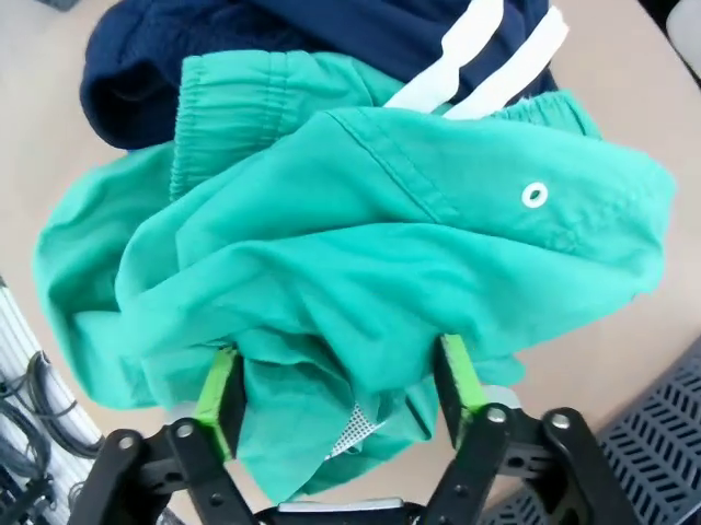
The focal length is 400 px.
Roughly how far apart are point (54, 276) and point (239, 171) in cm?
11.0

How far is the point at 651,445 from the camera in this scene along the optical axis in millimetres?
197

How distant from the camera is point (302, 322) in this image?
0.434 ft

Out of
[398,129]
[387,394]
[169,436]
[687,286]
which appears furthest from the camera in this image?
[687,286]

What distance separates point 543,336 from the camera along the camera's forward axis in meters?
0.14

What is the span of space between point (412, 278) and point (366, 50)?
8.4 cm

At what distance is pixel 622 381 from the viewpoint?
248 millimetres

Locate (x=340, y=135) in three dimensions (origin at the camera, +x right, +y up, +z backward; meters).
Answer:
(-0.003, 0.042, -0.119)

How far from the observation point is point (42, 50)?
254 millimetres

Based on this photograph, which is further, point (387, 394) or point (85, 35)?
point (85, 35)

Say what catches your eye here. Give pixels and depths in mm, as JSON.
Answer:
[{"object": "emerald green garment", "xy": [362, 220], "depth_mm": 133}]

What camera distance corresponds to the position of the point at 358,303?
0.13m

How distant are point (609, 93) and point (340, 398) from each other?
0.27 meters

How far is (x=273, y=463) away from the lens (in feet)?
0.49

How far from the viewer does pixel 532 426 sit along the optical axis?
9.4cm

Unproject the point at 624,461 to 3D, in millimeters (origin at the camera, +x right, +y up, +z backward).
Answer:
(191, -133, -207)

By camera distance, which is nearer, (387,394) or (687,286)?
(387,394)

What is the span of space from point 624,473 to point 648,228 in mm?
180
